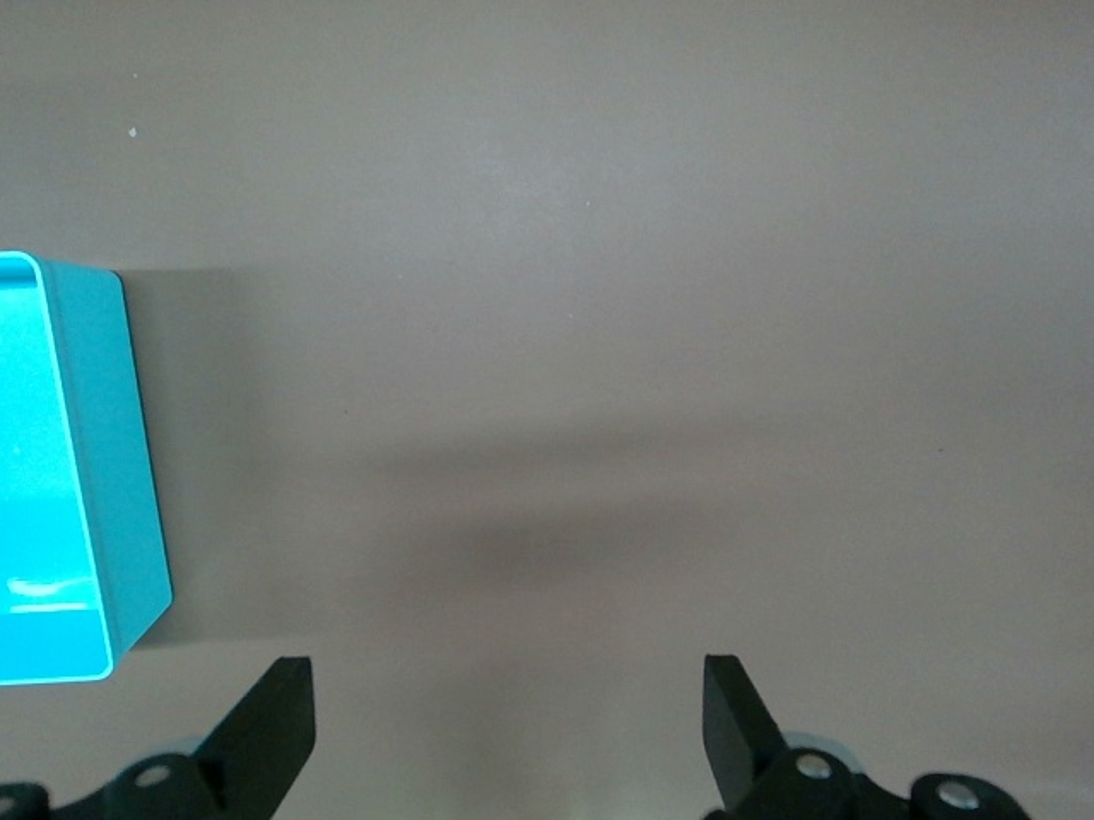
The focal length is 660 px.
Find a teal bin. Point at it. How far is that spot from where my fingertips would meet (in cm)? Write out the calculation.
Where the fingertips would meet: at (510, 667), depth ≈ 16.4 cm
Teal bin: at (108, 562), depth ≈ 50.1 cm
Forward = object depth - fingertip depth = 50.1 - 16.4 = 33.7 cm
Right of the fingertips ≈ -32.8 cm
Down from the fingertips ≈ 4.9 cm
Distance = √(forward² + right² + down²) = √(33.7² + (-32.8)² + 4.9²) = 47.3 cm
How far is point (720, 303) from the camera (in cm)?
54.5
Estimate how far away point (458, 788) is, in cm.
64.3
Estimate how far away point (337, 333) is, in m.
0.55
